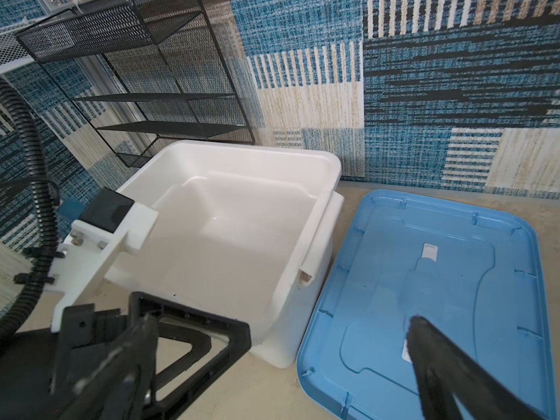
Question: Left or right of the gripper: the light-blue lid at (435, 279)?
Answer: right

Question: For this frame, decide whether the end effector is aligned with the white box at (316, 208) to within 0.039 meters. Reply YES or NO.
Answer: NO

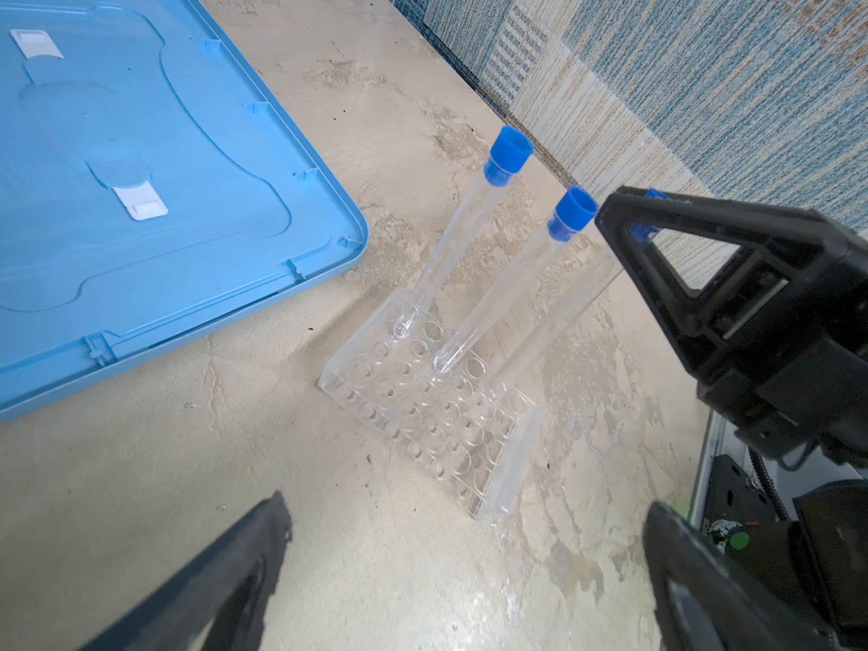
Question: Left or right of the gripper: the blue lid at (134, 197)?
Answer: left

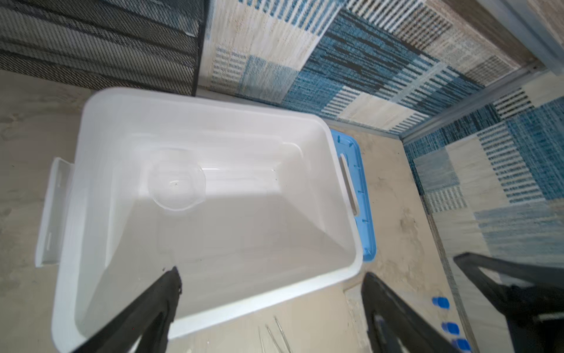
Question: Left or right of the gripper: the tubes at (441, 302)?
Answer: right

